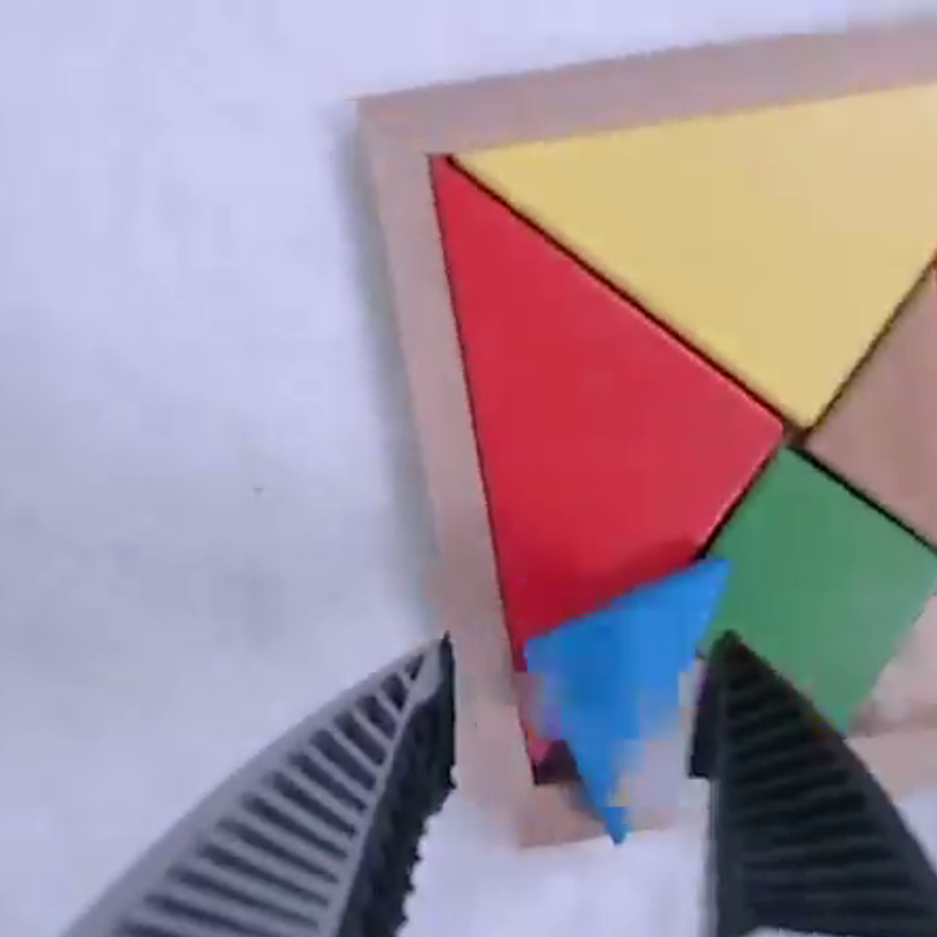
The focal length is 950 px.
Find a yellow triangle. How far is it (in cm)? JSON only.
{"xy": [763, 234], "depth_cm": 14.7}
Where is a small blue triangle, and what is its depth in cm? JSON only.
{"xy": [627, 673], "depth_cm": 13.6}
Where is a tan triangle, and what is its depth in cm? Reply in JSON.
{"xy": [900, 431], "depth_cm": 15.1}
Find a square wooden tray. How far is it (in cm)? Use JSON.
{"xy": [435, 379], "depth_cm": 14.9}
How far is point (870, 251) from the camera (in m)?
0.148
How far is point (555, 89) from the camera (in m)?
0.146
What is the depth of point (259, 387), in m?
0.157
